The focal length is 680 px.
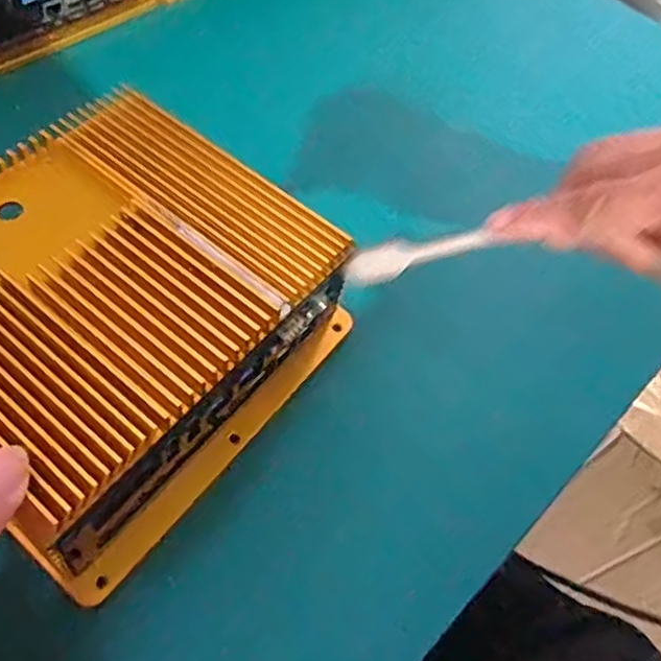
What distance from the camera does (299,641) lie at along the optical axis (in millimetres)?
317

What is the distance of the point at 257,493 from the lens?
1.112 feet

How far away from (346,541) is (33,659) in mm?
150

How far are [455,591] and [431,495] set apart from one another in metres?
0.045

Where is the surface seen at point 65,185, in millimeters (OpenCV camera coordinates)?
(-133, -73, 328)

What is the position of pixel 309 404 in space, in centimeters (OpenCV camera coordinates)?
(-1.2, 3.8, 35.9)

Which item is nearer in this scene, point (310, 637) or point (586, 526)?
point (310, 637)

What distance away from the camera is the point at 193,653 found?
11.54 inches

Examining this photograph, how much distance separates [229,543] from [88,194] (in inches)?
7.28

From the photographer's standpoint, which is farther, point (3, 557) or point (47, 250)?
point (47, 250)

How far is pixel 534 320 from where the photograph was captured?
35.4 cm

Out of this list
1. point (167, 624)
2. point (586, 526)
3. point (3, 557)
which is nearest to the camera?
point (3, 557)

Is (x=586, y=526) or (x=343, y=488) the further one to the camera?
(x=586, y=526)

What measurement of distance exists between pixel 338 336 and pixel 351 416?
4.1 cm

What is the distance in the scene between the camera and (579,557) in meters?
0.785

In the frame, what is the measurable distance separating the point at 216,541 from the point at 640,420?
1.546ft

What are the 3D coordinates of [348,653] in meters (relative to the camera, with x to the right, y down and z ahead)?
(0.007, 0.145, 0.322)

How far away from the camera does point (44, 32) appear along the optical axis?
17.67 inches

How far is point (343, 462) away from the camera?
1.166 ft

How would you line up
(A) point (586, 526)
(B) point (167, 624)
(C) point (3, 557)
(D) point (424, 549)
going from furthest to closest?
1. (A) point (586, 526)
2. (D) point (424, 549)
3. (B) point (167, 624)
4. (C) point (3, 557)

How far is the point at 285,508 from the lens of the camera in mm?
342

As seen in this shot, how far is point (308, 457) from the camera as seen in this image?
1.155 ft

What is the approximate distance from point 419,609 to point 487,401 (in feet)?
0.345
